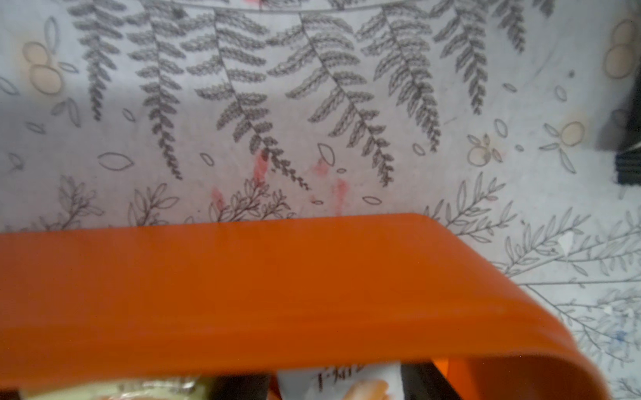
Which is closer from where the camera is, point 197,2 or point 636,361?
point 197,2

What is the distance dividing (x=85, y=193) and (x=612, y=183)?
0.614ft

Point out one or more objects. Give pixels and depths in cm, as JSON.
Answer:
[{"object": "box", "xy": [248, 294], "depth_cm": 5.2}]

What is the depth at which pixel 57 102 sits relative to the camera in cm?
8.5

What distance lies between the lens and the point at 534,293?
102mm

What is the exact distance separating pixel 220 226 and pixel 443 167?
0.079 meters

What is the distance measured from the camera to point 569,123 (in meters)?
0.086

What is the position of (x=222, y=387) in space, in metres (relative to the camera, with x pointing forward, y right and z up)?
(0.072, -0.027, -0.049)

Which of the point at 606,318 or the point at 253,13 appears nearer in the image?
the point at 253,13

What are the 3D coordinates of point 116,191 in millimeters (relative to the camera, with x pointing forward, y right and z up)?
(92, -68, 2)

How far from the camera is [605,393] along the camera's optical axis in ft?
0.132

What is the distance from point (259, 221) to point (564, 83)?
4.39 inches

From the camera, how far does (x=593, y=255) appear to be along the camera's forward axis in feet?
0.323

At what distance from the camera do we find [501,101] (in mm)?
85

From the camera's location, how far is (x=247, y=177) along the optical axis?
0.091 metres

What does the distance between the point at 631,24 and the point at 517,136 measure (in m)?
0.044

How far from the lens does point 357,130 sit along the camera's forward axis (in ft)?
0.286
